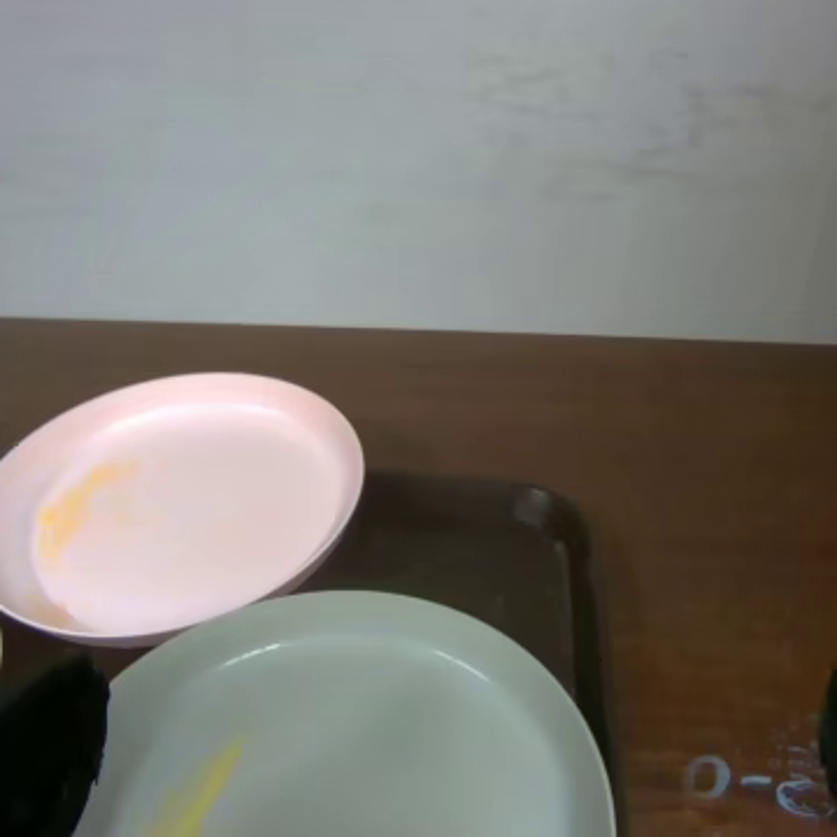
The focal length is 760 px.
Q1. How far does the hand need to go straight ahead to be even with the small black tray located at (473,545)?
A1. 254mm

Q2. What lateral offset separates the small black tray located at (473,545) from the gripper's fingertips?
A2. 6mm to the right

